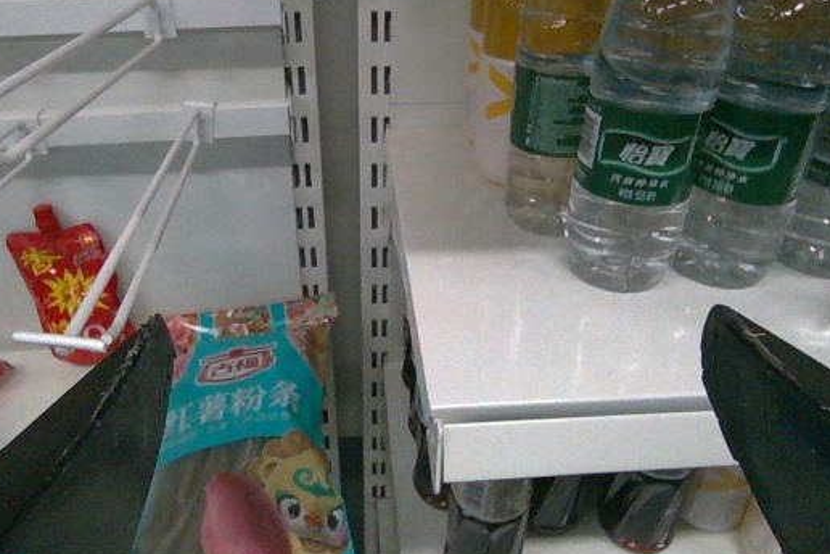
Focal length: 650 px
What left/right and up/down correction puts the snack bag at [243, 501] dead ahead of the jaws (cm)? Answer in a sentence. 10.4 centimetres to the left and 36.1 centimetres down should do it.
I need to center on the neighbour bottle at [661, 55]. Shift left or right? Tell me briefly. Right.
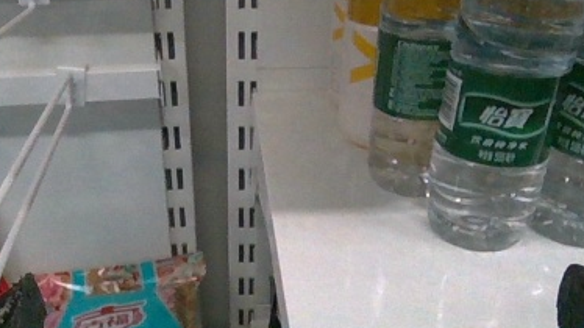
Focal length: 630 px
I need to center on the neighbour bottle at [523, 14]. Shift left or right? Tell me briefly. Right.
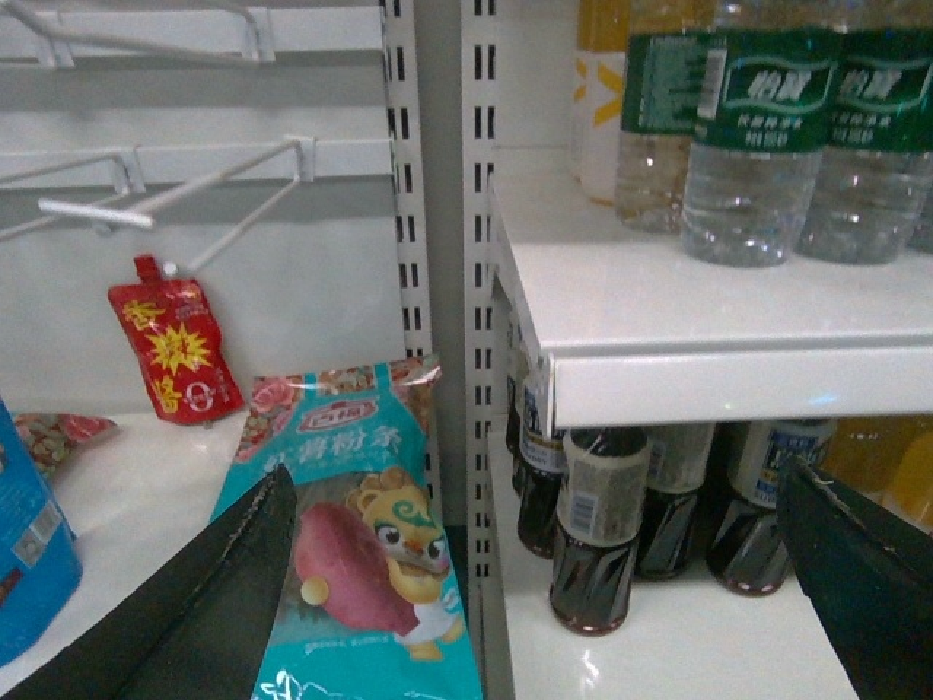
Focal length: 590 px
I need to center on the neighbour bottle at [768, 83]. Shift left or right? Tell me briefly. Right.
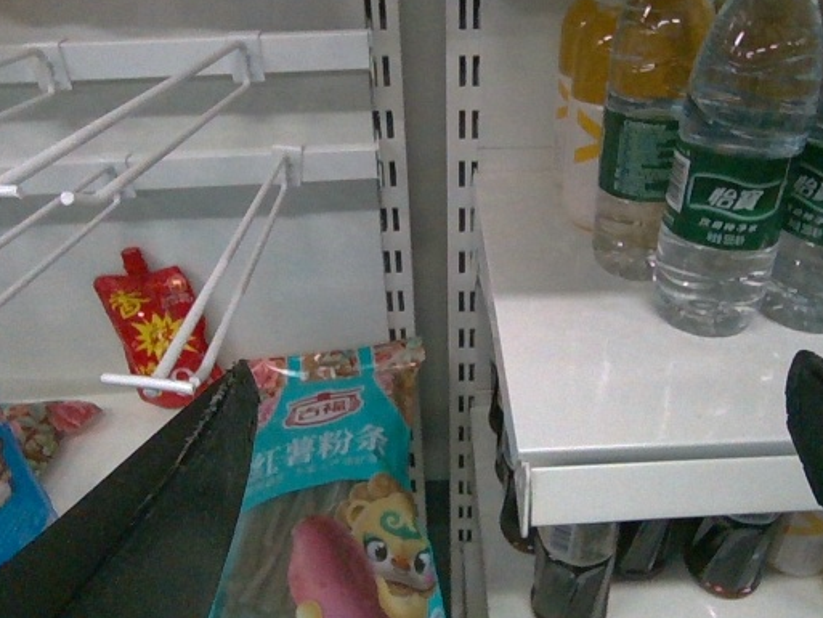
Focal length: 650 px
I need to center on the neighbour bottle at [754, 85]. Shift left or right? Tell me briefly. Right.
